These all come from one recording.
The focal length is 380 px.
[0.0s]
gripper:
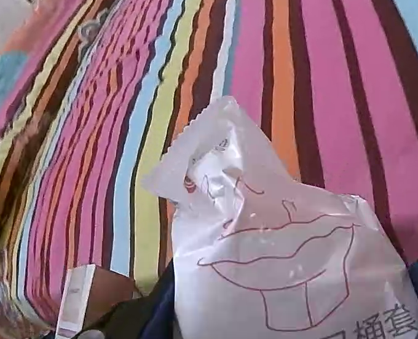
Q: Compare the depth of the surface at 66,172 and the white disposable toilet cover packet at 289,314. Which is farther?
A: The surface at 66,172.
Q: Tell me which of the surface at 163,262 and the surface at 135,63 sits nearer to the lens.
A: The surface at 163,262.
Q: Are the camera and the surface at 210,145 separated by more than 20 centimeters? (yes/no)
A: No.
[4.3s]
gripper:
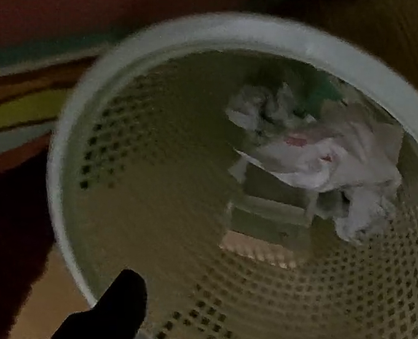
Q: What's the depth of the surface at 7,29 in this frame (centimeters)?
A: 13.1 centimeters.
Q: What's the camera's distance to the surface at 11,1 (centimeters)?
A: 11.6 centimeters.
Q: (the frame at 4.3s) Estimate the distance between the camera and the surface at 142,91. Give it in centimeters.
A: 23.6 centimeters.
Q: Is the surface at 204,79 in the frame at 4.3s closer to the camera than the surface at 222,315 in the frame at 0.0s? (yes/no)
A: No.
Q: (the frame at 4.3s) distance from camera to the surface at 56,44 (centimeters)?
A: 16.5 centimeters.
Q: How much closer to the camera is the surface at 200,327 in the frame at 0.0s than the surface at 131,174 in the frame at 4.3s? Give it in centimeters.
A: 17.4 centimeters.
